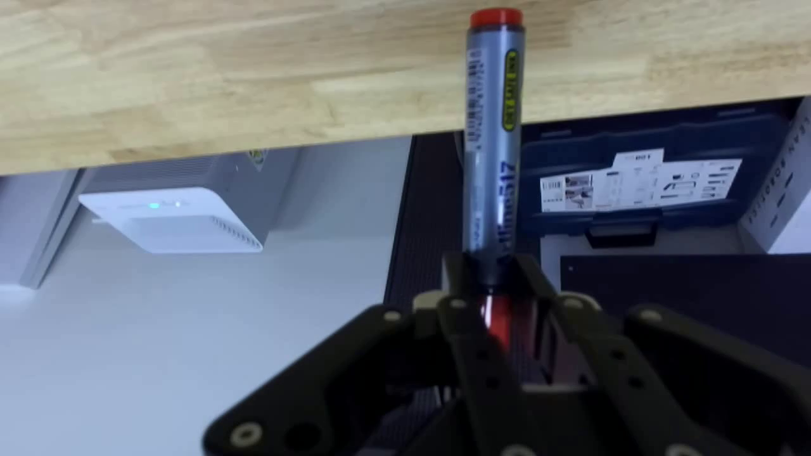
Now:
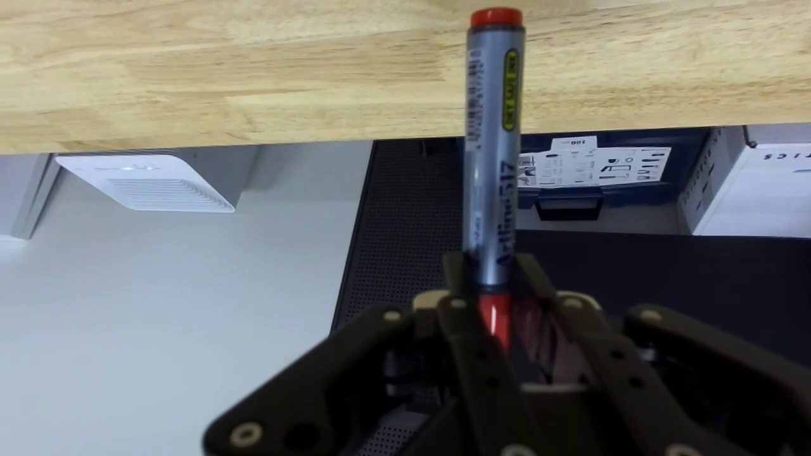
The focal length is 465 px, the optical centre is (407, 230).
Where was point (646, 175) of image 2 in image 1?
[711, 192]
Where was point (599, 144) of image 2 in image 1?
[665, 158]
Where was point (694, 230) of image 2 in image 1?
[769, 249]
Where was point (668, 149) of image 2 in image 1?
[738, 162]
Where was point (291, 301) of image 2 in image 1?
hidden
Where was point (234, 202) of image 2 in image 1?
[262, 240]
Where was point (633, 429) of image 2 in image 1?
on the gripper
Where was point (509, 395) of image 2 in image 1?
on the gripper
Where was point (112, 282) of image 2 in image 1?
[127, 330]
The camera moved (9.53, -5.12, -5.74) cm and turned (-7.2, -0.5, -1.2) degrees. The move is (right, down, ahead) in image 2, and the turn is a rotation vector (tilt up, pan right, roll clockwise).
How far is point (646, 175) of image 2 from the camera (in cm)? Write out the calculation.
In image 1: (711, 192)
Lens distortion: small
With the camera's turn undone = (711, 192) rotated by (7.2, 0.5, 1.2) degrees = (724, 138)
Parallax in x = 724 - 646 = 78 px
Pixels from centre = 724 - 407 = 317 px
Depth = (focal length * move right - pixels from centre * move ahead) / parallax = (465 * 9.53 - 317 * (-5.74)) / 78 = (4431.45 - (-1819.58)) / 78 = 6251.03 / 78 = 80.1 cm
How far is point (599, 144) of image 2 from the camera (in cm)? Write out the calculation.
In image 1: (665, 158)
Lens distortion: small
With the camera's turn undone = (665, 158) rotated by (7.2, 0.5, 1.2) degrees = (680, 102)
Parallax in x = 680 - 599 = 81 px
Pixels from centre = 680 - 407 = 273 px
Depth = (focal length * move right - pixels from centre * move ahead) / parallax = (465 * 9.53 - 273 * (-5.74)) / 81 = (4431.45 - (-1567.02)) / 81 = 5998.47 / 81 = 74.1 cm
